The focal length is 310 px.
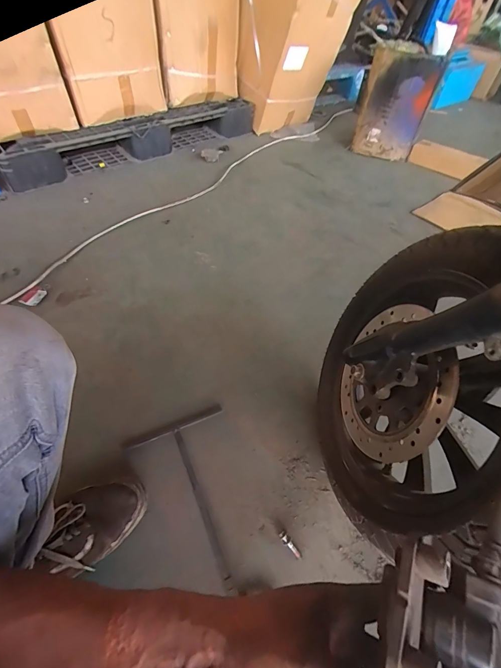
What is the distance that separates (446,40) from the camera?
1.24 m

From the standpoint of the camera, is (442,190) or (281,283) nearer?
(281,283)

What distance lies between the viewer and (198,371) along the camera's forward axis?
677 mm

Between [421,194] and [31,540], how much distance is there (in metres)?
1.49

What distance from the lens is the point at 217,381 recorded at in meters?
0.66

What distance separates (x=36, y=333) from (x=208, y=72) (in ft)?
4.88

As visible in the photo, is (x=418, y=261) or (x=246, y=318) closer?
(x=418, y=261)

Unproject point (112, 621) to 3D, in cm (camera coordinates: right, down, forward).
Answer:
(-9.7, 20.2, 22.1)

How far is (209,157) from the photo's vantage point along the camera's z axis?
1.30m

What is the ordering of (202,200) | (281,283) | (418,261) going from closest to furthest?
(418,261) → (281,283) → (202,200)

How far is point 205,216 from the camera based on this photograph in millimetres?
1087

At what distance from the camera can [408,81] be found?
48.49 inches

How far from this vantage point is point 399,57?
1198 millimetres

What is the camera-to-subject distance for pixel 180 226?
106.2 centimetres

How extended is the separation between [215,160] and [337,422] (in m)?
1.20

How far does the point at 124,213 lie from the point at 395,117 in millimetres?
1185

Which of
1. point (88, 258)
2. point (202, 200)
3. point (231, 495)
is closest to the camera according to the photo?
point (231, 495)

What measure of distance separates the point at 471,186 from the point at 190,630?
50.9 centimetres

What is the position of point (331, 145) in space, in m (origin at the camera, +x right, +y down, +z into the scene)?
(0.375, -0.875, 1.460)

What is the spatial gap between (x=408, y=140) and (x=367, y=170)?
0.27m

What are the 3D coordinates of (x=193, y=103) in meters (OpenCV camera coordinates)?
(-0.244, -0.993, 1.355)

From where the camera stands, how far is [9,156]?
1052 millimetres

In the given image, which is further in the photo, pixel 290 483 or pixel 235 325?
pixel 235 325
